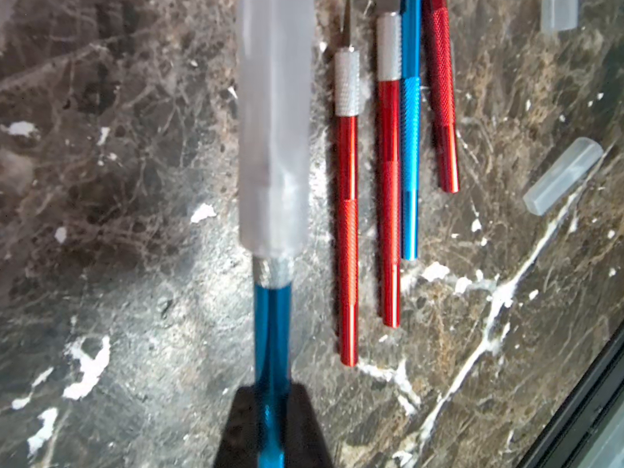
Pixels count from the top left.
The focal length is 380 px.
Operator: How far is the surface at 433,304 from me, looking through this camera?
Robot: Somewhere near 0.190m.
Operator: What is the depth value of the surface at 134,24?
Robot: That's 0.097m.
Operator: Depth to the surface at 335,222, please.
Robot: About 0.149m from the camera.
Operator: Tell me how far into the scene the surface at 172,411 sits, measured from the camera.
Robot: It's roughly 0.140m from the lens.
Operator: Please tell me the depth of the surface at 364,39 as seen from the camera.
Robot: Approximately 0.132m.
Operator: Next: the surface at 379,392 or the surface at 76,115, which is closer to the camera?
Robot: The surface at 76,115 is closer.
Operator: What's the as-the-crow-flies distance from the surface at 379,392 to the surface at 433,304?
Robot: Around 0.045m.
